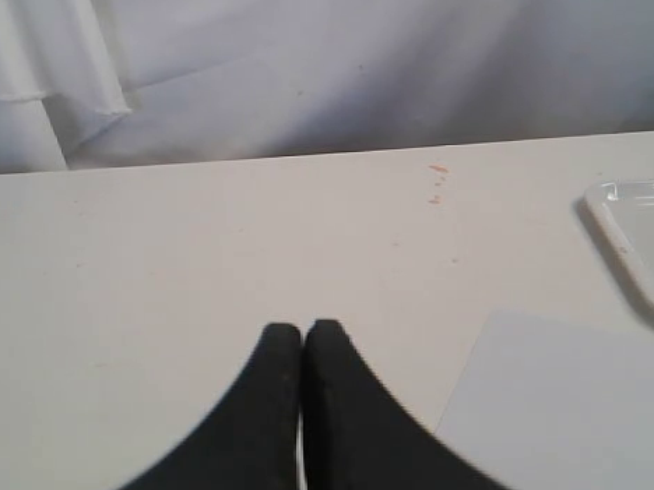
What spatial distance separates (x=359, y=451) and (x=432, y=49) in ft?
2.49

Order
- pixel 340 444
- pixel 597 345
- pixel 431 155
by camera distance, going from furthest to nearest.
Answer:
pixel 431 155 > pixel 597 345 > pixel 340 444

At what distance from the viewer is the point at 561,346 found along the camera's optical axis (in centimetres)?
42.5

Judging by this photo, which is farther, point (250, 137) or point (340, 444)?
point (250, 137)

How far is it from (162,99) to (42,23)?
154mm

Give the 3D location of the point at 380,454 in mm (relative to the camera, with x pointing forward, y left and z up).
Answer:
(76, -6, -23)

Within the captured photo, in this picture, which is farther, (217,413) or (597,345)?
(597,345)

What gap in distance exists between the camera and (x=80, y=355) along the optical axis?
0.44 metres

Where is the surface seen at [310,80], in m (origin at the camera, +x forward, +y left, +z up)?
(0.795, 0.019, 0.193)

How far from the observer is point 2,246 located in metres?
0.58

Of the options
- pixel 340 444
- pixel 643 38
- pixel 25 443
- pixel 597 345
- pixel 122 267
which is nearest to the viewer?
pixel 340 444

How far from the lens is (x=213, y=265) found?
0.53 m

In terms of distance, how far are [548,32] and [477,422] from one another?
55.4cm

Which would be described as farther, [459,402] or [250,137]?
[250,137]

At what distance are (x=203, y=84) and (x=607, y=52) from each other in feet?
1.53

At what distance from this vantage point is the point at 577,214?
562mm

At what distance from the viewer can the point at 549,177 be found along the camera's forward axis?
0.62 meters

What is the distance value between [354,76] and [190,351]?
455mm

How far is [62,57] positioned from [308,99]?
284mm

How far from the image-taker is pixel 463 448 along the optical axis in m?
0.36

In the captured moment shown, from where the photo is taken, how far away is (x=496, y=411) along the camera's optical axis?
38.2cm

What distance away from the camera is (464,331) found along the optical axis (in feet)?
1.45

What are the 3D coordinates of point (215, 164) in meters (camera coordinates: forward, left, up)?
(0.698, 0.114, 0.083)
